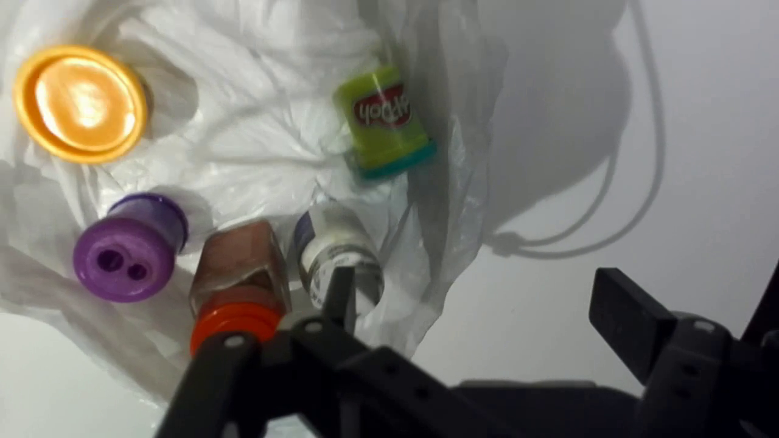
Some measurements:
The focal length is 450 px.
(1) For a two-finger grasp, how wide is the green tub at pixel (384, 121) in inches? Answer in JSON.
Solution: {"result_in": 1.5}
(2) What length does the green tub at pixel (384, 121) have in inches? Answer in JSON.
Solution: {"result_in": 2.3}
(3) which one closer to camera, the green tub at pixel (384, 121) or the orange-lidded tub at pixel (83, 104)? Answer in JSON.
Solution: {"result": "orange-lidded tub"}
